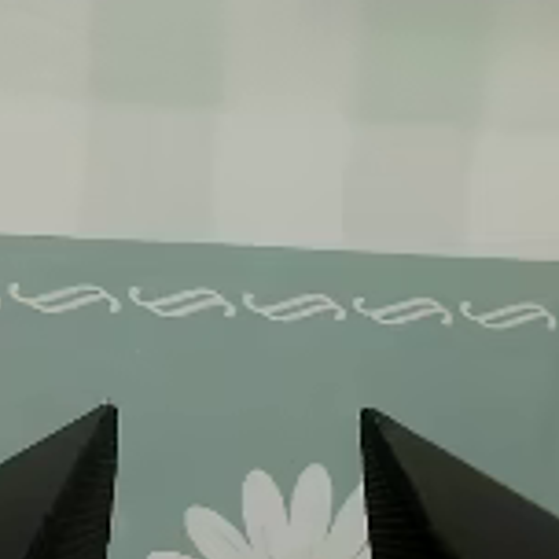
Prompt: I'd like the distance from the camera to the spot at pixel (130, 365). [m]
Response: 0.266 metres or so.

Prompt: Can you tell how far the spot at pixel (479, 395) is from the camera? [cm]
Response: Roughly 28.6 centimetres from the viewpoint.

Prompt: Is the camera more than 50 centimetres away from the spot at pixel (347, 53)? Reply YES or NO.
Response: NO.

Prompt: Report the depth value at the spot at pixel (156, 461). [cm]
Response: 27.4 centimetres, roughly.

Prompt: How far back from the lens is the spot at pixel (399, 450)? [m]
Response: 0.102 metres or so.

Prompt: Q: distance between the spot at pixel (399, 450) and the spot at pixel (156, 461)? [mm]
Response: About 183 millimetres.

